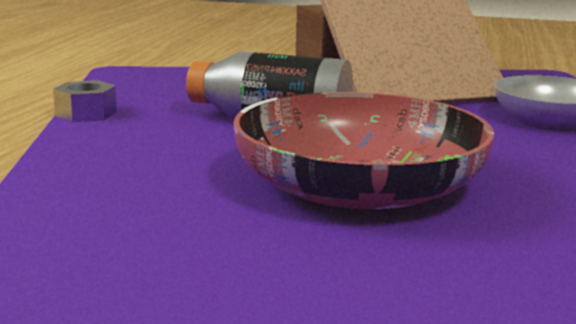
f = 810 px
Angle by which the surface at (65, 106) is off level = 90 degrees
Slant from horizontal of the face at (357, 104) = 81 degrees
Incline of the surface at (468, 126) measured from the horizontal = 82 degrees
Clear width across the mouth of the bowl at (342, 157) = 137 millimeters
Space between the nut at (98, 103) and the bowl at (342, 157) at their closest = 141 millimeters
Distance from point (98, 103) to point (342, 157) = 188 millimeters
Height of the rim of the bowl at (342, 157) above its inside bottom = 33 millimeters
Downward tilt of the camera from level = 19 degrees
